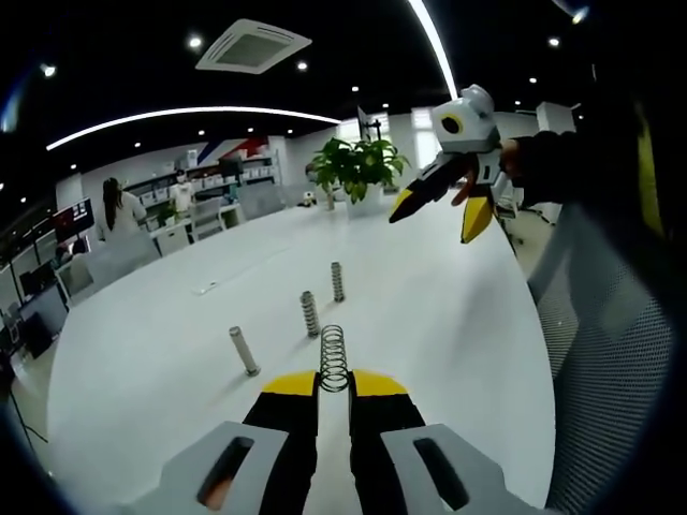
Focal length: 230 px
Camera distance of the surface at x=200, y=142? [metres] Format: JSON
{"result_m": 4.42}
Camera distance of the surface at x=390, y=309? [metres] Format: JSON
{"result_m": 0.29}
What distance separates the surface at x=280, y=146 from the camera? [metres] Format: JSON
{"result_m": 6.28}
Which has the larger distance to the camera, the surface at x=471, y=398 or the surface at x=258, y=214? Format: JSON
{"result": "surface at x=258, y=214"}
